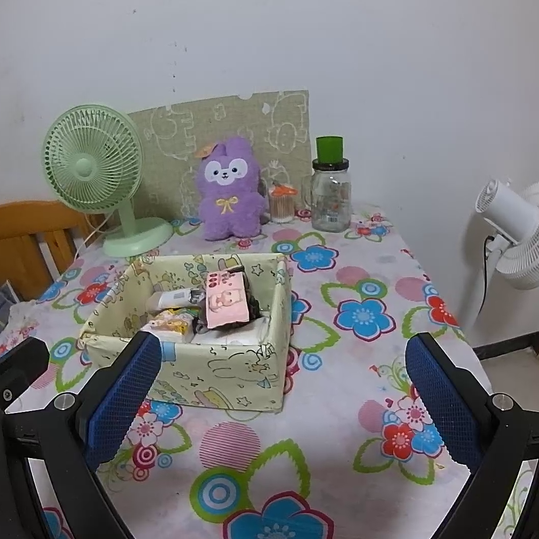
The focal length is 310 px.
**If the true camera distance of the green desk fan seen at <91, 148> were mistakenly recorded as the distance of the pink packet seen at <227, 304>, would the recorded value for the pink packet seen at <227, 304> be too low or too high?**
Too high

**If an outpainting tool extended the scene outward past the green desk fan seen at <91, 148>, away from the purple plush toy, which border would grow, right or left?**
Left

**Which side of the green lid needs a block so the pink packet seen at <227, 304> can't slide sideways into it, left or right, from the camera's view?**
Left

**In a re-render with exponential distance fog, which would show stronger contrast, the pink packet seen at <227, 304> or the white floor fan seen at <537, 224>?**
The pink packet

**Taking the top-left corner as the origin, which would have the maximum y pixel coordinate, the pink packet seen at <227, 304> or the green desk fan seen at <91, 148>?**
The pink packet

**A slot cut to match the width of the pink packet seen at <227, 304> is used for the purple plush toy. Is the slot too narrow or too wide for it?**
Too narrow

